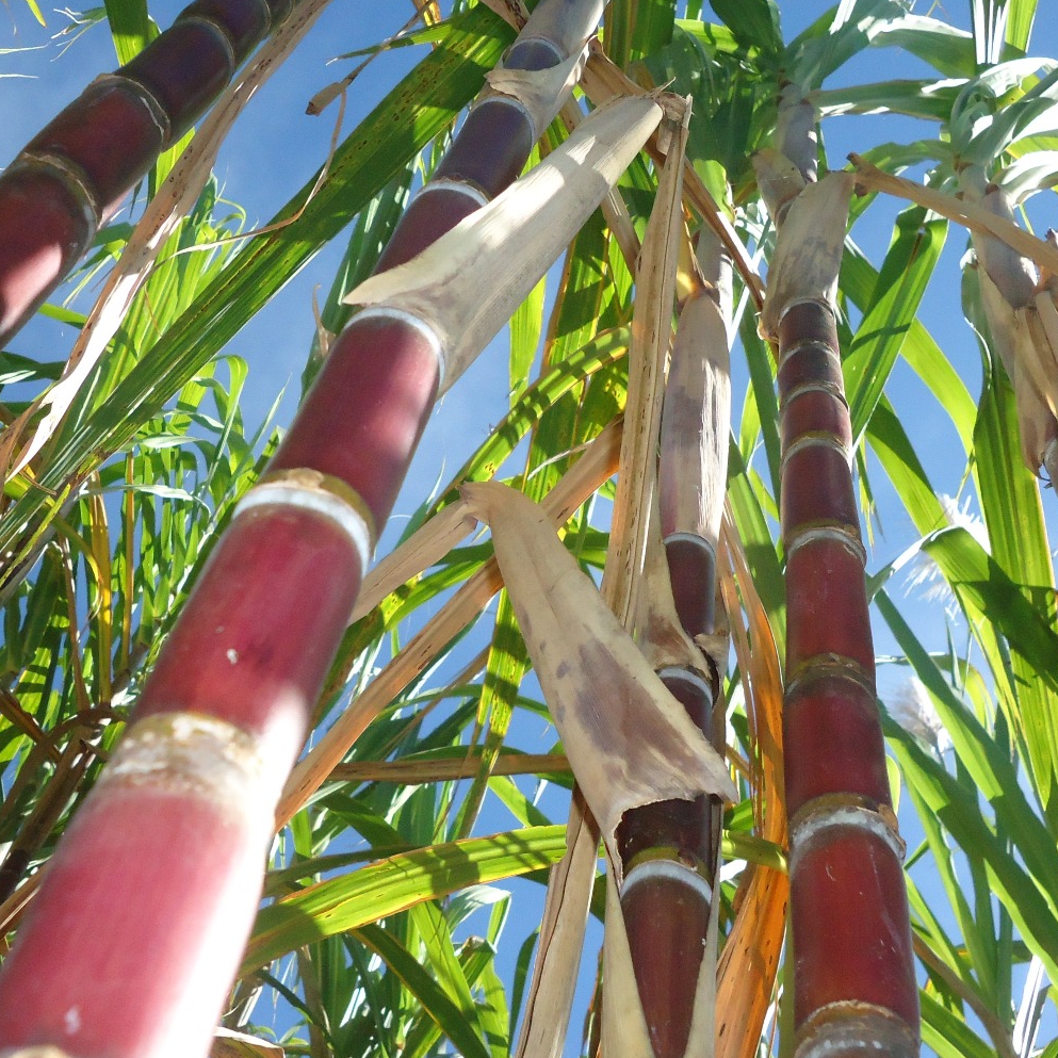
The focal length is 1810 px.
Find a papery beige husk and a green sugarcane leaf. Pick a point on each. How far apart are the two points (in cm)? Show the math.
Papery beige husk: at (595, 673), depth ~ 85.8 cm
Green sugarcane leaf: at (396, 890), depth ~ 124.6 cm
Difference in the image plane ~ 21.8 cm
Depth difference = 124.6 - 85.8 = 38.8 cm
Straight-line distance = sqrt(difference in the image plane**2 + depth difference**2) = sqrt(21.8**2 + 38.8**2) = 44.5 cm
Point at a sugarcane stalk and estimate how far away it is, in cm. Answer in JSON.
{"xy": [681, 827], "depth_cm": 92.5}
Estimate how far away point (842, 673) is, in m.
0.990
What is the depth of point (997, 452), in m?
1.516
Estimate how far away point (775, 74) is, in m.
1.683
